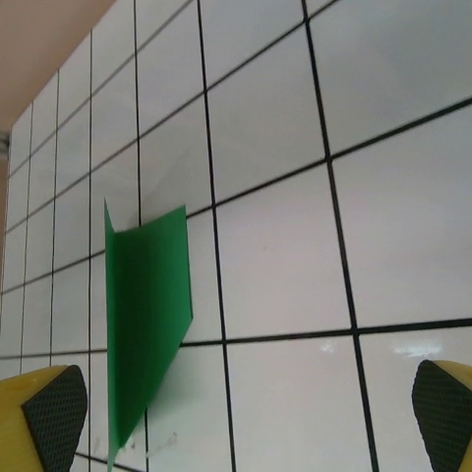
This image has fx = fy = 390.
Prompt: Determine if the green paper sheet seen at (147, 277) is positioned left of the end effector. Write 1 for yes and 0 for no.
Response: 1

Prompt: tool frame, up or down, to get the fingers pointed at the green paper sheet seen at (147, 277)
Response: Go down.

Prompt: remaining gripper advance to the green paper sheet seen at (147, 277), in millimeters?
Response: About 224 mm along the axis.

